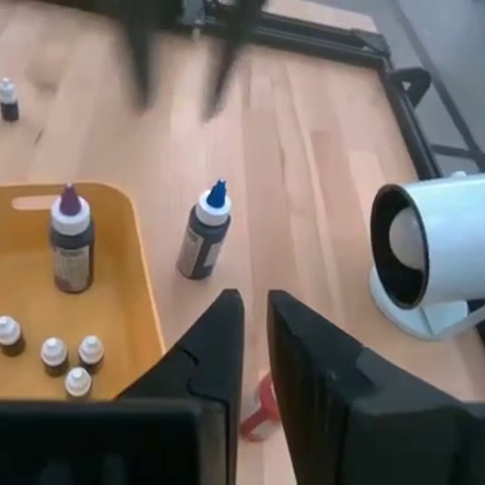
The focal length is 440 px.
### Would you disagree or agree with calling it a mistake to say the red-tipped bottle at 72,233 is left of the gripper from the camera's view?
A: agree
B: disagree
B

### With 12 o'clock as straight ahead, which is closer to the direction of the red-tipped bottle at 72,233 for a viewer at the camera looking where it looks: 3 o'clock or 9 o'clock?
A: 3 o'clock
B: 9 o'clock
B

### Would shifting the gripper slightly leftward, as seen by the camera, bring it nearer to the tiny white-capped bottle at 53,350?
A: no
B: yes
B

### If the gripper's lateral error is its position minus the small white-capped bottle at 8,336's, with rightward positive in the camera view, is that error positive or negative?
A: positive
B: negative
A

